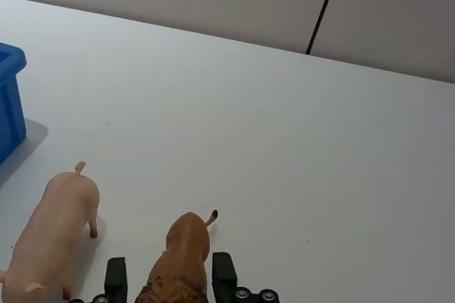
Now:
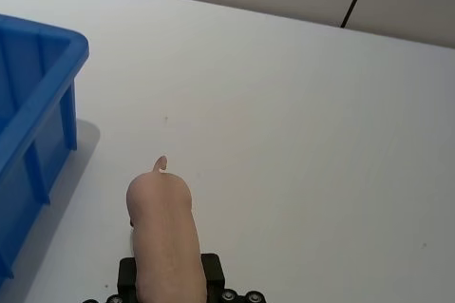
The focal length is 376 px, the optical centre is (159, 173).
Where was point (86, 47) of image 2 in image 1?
[23, 58]
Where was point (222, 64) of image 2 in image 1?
[177, 81]
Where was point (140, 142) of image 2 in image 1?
[80, 141]
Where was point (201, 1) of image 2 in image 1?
[178, 28]
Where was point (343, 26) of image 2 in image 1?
[307, 52]
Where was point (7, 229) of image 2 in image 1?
out of view
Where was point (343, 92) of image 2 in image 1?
[283, 111]
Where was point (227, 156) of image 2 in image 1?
[153, 157]
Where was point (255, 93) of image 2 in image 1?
[198, 107]
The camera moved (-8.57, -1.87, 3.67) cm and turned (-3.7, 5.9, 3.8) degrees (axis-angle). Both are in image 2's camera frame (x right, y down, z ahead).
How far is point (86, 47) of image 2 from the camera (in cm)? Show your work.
Same point in image 1: (23, 58)
Lens distortion: small
Corrected for the turn = (23, 58) rotated by (3.7, -5.9, -3.8) degrees = (-35, 36)
Disparity in x = -35 - 86 = -121 px
Pixels from centre = -35 - 159 = -194 px
Depth = (focal length * move right - pixels from centre * move ahead) / disparity = (376 * (-8.57) - (-194) * 3.67) / (-121) = (-3222.32 - (-711.98)) / (-121) = -2510.34 / (-121) = 20.7 cm
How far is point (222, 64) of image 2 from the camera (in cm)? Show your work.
Same point in image 1: (177, 81)
Lens distortion: small
Corrected for the turn = (177, 81) rotated by (3.7, -5.9, -3.8) degrees = (131, 55)
Disparity in x = 131 - 222 = -91 px
Pixels from centre = 131 - 159 = -28 px
Depth = (focal length * move right - pixels from centre * move ahead) / disparity = (376 * (-8.57) - (-28) * 3.67) / (-91) = (-3222.32 - (-102.76)) / (-91) = -3119.56 / (-91) = 34.3 cm
